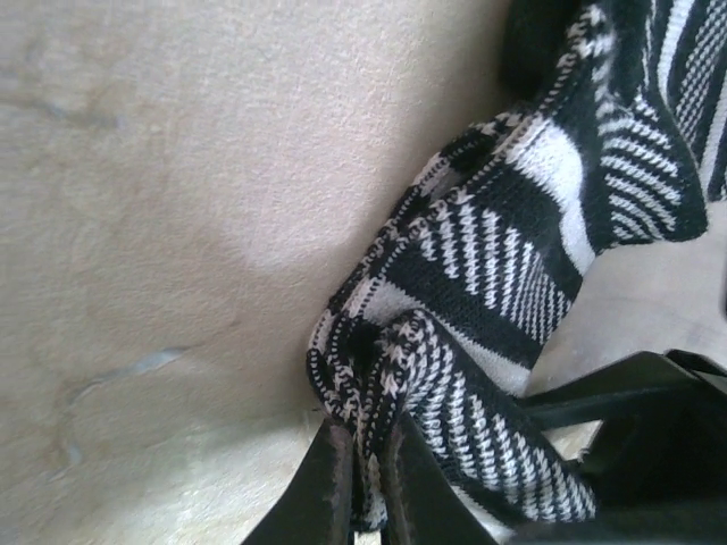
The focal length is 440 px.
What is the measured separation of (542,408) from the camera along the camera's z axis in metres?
0.123

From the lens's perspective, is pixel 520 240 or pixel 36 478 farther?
pixel 520 240

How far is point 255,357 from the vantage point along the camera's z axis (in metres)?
0.088

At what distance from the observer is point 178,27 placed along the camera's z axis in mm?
63

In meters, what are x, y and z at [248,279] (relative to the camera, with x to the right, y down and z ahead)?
(-0.020, 0.002, 0.082)

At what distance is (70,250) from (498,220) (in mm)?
79

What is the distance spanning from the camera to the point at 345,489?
6.3cm

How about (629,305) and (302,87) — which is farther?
(629,305)

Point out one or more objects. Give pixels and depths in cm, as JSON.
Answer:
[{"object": "striped sock", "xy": [500, 261], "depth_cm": 10.2}]

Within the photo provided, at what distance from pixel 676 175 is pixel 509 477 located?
0.277 ft

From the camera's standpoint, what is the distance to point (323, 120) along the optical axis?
8.0 centimetres

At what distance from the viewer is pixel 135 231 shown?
6.8 centimetres

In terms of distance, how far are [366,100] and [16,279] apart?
6.4 centimetres

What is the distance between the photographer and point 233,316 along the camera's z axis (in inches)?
3.26

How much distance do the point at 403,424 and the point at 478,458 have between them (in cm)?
3.2

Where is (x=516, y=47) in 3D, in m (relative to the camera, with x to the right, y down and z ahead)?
(0.034, -0.048, 0.094)

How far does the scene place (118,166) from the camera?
0.064 metres

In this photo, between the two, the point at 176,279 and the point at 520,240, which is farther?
the point at 520,240
